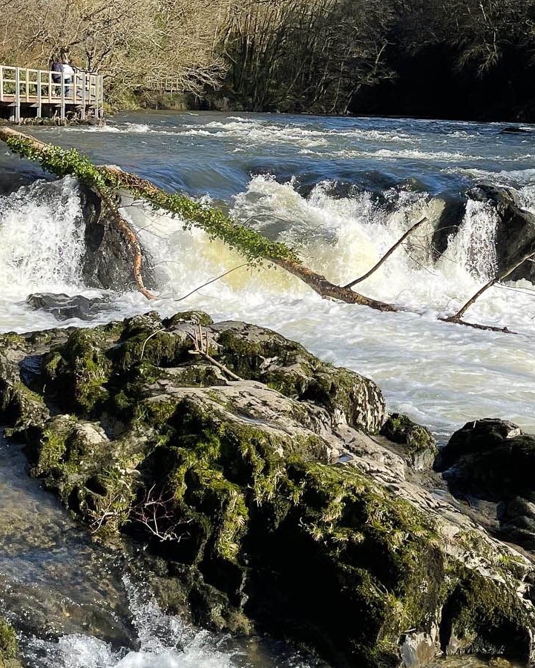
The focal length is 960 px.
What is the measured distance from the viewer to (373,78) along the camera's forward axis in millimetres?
51399

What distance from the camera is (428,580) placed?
17.9ft

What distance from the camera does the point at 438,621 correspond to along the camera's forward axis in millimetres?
5463

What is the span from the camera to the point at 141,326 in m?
8.48

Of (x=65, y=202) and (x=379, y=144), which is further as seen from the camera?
(x=379, y=144)

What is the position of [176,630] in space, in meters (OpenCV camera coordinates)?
(-0.48, 1.60, 5.56)

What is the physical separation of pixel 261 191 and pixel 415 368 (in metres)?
6.60

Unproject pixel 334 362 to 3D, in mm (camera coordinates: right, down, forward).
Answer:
(716, 294, 10260)

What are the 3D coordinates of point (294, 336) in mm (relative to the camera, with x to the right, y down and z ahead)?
(314, 20, 11097)

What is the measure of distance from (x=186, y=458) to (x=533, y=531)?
2.32 m

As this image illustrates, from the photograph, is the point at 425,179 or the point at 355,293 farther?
the point at 425,179

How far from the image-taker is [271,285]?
42.4ft

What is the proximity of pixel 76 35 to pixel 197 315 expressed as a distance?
26.6 m

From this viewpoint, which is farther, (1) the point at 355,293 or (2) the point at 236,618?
(1) the point at 355,293

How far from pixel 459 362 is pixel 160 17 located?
1236 inches

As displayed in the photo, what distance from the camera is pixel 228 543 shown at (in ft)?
19.4

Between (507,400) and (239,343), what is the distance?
2744 mm

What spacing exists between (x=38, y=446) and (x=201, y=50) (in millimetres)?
35258

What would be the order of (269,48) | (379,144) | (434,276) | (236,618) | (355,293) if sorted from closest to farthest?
(236,618) < (355,293) < (434,276) < (379,144) < (269,48)

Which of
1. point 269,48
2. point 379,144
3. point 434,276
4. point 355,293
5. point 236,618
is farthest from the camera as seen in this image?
point 269,48

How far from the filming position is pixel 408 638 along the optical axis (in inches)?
209

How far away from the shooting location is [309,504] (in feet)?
19.4

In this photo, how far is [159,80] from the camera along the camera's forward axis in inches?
1500
